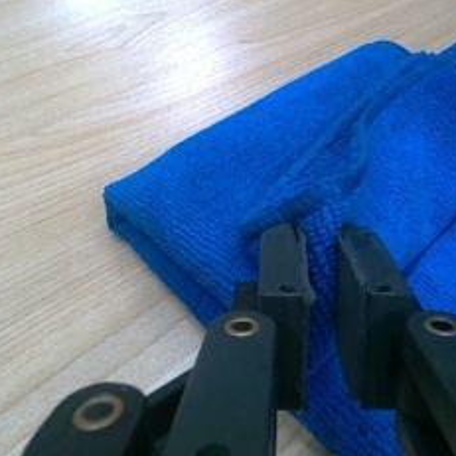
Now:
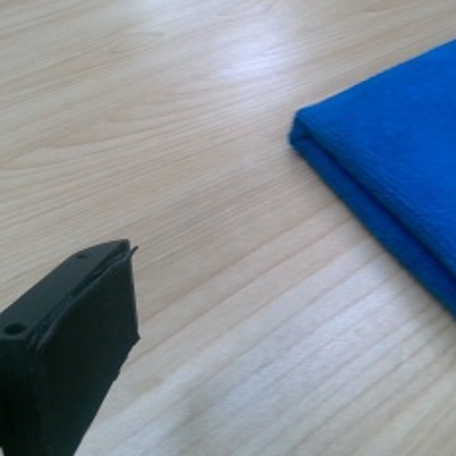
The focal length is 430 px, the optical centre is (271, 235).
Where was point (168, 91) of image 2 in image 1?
out of view
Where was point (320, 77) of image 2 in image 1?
[177, 126]
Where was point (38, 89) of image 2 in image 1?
out of view
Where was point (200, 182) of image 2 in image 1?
[8, 275]
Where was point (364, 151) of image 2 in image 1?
[199, 232]
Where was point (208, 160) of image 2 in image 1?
[23, 243]
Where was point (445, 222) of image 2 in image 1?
hidden
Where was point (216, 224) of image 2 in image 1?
[21, 332]
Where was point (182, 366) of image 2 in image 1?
out of view
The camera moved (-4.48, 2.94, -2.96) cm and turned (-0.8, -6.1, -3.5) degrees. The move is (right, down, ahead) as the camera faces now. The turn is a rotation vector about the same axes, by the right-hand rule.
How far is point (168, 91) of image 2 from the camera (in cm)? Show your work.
In image 1: out of view, so can't triangulate
Estimated depth ≈ 21.9 cm
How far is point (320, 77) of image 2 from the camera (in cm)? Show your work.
In image 1: (177, 126)
Lens distortion: small
With the camera's turn undone = (177, 126) rotated by (0.8, 6.1, 3.5) degrees = (231, 117)
Disparity in x = 231 - 320 = -89 px
Pixels from centre = 231 - 271 = -40 px
Depth = (focal length · move right - pixels from centre · move ahead) / disparity = (430 · (-4.48) - (-40) · (-2.96)) / (-89) = (-1926.4 - 118.4) / (-89) = -2044.8 / (-89) = 23.0 cm
